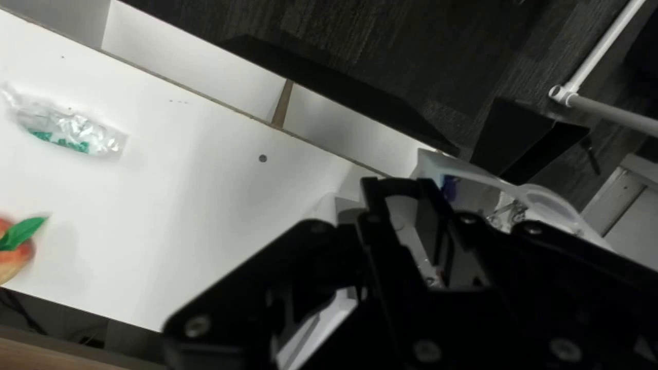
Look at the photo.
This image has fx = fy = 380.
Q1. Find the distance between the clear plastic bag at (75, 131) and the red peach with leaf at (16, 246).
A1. 0.133 metres

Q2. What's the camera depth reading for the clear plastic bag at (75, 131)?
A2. 0.339 metres

